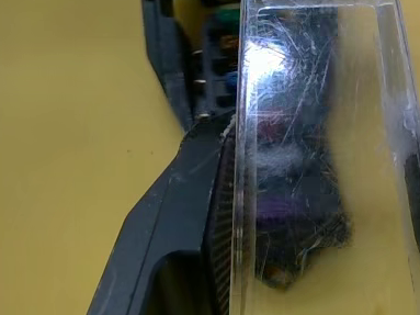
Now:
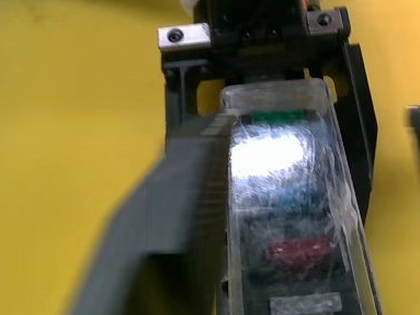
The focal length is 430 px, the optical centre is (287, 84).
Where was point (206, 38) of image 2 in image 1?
out of view
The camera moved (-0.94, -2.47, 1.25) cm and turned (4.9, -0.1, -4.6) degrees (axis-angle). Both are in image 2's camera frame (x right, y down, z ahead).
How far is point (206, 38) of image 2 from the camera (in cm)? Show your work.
In image 1: out of view, so can't triangulate
Depth by eye ≈ 16.4 cm
